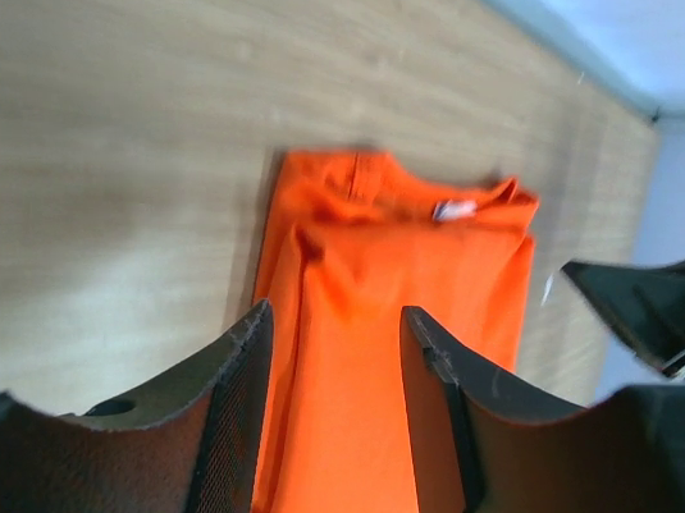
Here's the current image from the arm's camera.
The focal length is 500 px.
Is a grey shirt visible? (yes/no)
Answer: No
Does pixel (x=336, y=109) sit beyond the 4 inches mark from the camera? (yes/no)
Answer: Yes
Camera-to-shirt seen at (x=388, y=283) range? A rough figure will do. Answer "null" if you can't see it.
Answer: 9 inches
